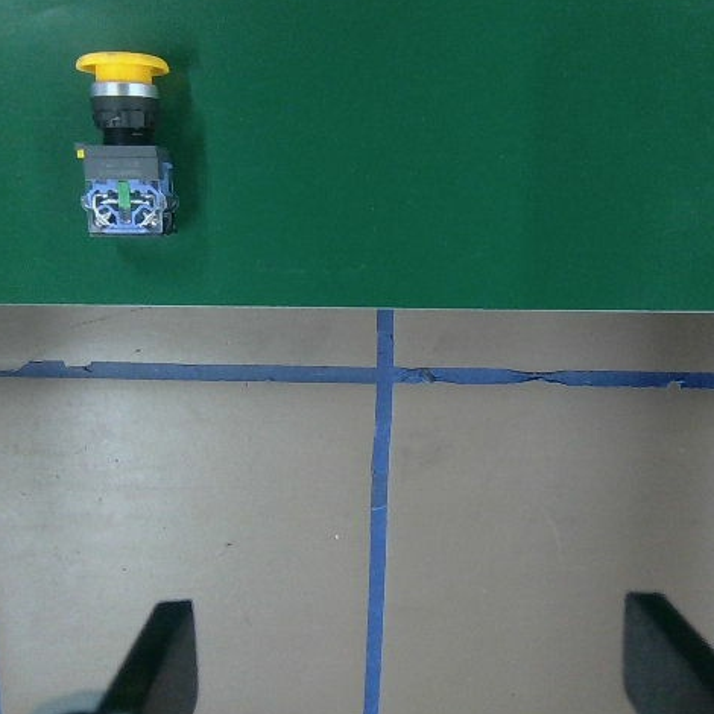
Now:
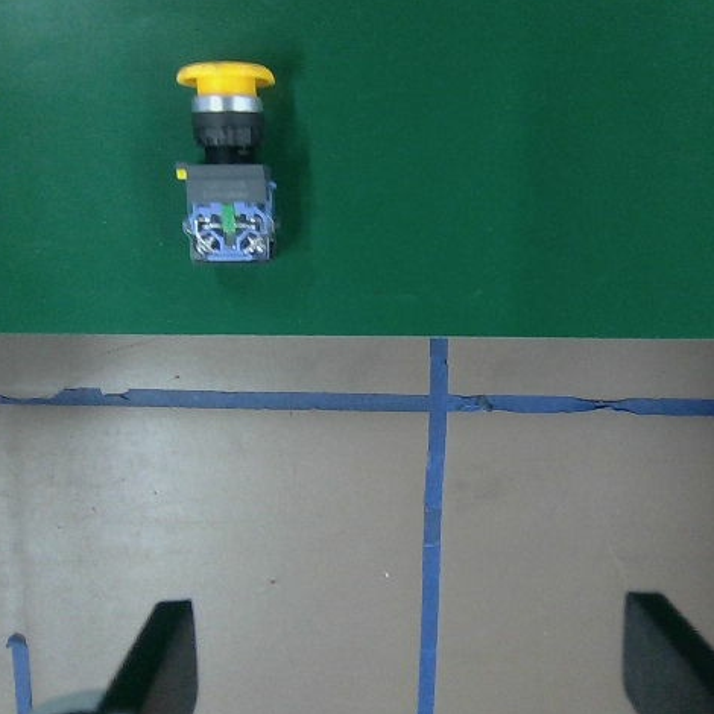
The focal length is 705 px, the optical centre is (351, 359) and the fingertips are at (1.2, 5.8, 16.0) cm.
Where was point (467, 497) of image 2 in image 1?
[411, 463]
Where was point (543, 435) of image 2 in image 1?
[481, 404]
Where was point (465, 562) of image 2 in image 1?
[410, 524]
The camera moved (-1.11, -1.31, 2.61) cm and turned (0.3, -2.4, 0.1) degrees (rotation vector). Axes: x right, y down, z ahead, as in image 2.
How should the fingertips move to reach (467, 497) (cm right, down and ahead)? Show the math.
Same point in image 1: (411, 463)
Lens distortion: small
Corrected for the turn = (411, 463) rotated by (-0.3, 2.4, -0.1) degrees = (441, 467)
Parallax in y = 467 − 497 = -30 px
Pixels from centre = 467 − 359 = 108 px
Depth = (focal length × move down − pixels from centre × move ahead) / parallax = (705 × (-1.31) − 108 × 2.61) / (-30) = (-923.55 − 281.88) / (-30) = -1205.43 / (-30) = 40.2 cm
Right of the camera = (x − centre x) × depth / focal length = (467 − 351) × 40.2 / 705 = 6.6 cm
Down from the camera = (y − centre y) × depth / focal length = (497 − 359) × 40.2 / 705 = 7.9 cm
From the fingertips = (right, down, depth) − fingertips = (6.6, 7.9, 40.2) − (1.2, 5.8, 16.0) = (5.4, 2.1, 24.2) cm
Is that point where the fingertips would close? no
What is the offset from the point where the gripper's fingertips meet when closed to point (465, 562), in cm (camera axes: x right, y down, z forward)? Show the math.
Same point in image 1: (410, 524)
Lens distortion: small
Corrected for the turn = (410, 524) rotated by (-0.3, 2.4, -0.1) degrees = (440, 529)
Parallax in y = 529 − 562 = -33 px
Pixels from centre = 529 − 359 = 170 px
Depth = (focal length × move down − pixels from centre × move ahead) / parallax = (705 × (-1.31) − 170 × 2.61) / (-33) = (-923.55 − 443.7) / (-33) = -1367.25 / (-33) = 41.4 cm
Right of the camera = (x − centre x) × depth / focal length = (465 − 351) × 41.4 / 705 = 6.7 cm
Down from the camera = (y − centre y) × depth / focal length = (562 − 359) × 41.4 / 705 = 11.9 cm
From the fingertips = (right, down, depth) − fingertips = (6.7, 11.9, 41.4) − (1.2, 5.8, 16.0) = (5.5, 6.1, 25.4) cm
Is that point where the fingertips would close? no
